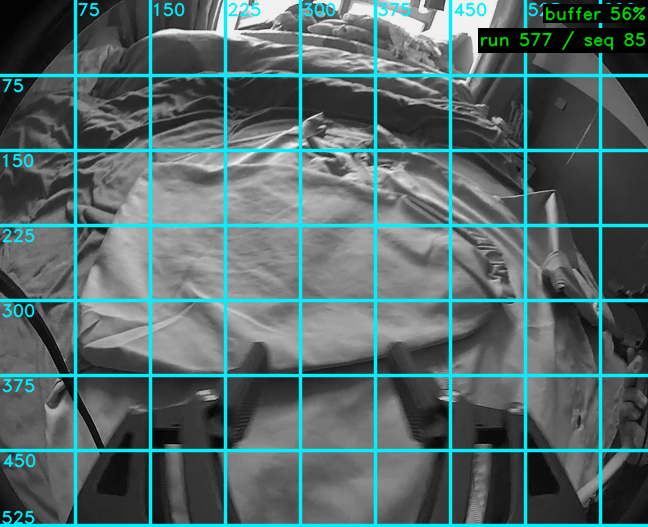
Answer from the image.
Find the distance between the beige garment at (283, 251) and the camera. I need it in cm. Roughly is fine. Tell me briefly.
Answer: About 22 centimeters from the camera.
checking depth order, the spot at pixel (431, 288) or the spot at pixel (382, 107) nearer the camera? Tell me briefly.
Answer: Going with the spot at pixel (431, 288).
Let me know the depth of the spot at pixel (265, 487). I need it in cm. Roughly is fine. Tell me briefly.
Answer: Close to 11 centimeters.
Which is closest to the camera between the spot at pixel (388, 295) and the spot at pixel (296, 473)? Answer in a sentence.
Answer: The spot at pixel (296, 473) sits closer.
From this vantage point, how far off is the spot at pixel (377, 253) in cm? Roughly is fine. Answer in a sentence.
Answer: That's 25 centimeters.
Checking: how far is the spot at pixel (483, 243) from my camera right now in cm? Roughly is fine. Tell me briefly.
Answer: Approximately 26 centimeters.
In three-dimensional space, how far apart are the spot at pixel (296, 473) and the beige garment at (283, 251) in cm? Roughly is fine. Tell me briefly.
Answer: About 18 centimeters.
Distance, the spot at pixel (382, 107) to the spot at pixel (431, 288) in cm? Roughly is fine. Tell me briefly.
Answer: Close to 49 centimeters.
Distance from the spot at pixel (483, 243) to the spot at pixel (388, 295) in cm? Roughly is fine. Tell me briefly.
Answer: roughly 16 centimeters
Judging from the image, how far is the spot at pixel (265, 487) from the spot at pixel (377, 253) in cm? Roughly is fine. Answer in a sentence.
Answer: They're about 23 centimeters apart.
